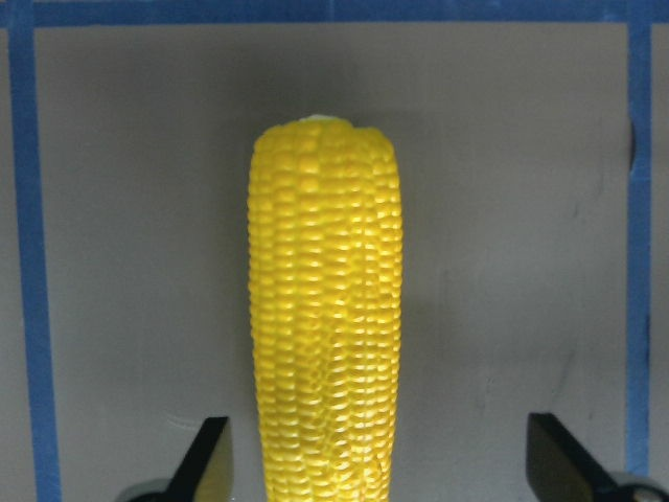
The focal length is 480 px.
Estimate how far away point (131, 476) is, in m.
0.190
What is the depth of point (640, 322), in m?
0.195
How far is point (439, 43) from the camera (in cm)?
18.6
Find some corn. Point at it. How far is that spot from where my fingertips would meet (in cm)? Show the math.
Where the fingertips would meet: at (374, 426), depth ≈ 16.0 cm
Corn: at (324, 187), depth ≈ 14.3 cm
Ahead = object depth - fingertip depth = 14.3 - 16.0 = -1.7 cm
Right of the fingertips ≈ -1.6 cm
Down from the fingertips ≈ -7.7 cm
Distance = √(ahead² + right² + down²) = √((-1.7)² + (-1.6)² + (-7.7)²) = 8.0 cm
